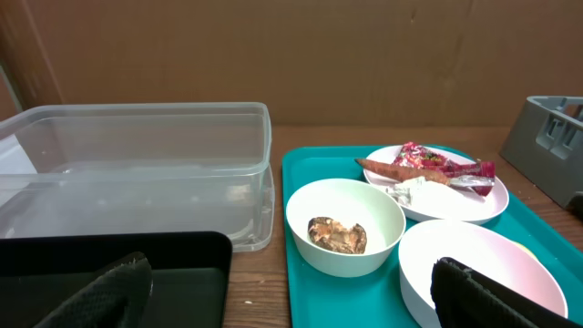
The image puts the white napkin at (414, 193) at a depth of 39 centimeters.
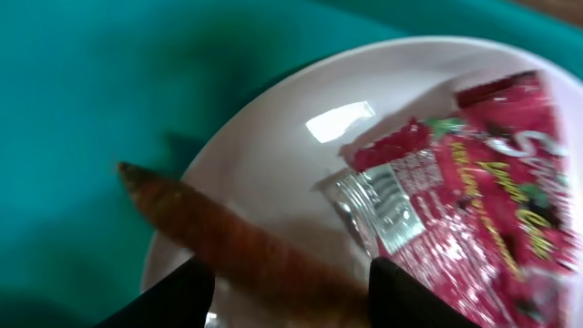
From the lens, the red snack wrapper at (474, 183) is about 10 centimeters away.
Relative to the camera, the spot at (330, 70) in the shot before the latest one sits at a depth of 57 centimeters.
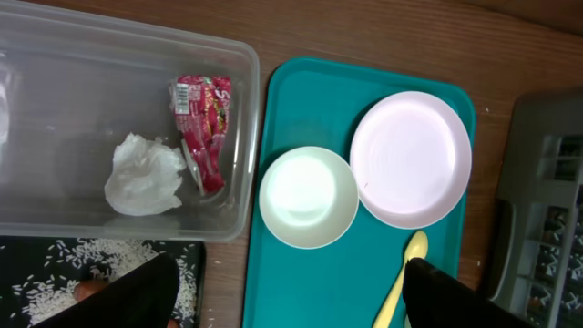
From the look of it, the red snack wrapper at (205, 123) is 35 centimeters from the camera.
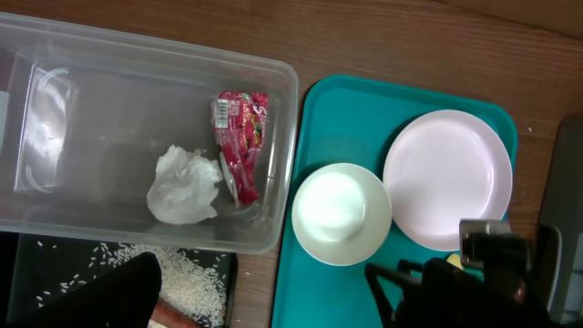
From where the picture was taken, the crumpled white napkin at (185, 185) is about 32 centimeters away.
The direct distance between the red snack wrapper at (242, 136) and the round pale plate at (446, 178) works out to 29 centimeters.
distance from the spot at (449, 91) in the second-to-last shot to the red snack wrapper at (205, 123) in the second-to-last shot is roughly 34 centimeters
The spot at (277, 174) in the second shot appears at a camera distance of 10 centimeters.
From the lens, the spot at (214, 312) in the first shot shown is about 25 centimeters away.
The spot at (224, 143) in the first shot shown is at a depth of 45 centimeters.
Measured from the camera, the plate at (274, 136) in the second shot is 10 centimeters away.
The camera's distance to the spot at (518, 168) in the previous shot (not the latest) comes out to 43 centimeters.
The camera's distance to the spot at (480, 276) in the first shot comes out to 8 centimeters.
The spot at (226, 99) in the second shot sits 11 centimeters from the camera.
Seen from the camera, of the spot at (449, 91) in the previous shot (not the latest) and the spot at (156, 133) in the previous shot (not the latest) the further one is the spot at (449, 91) in the previous shot (not the latest).
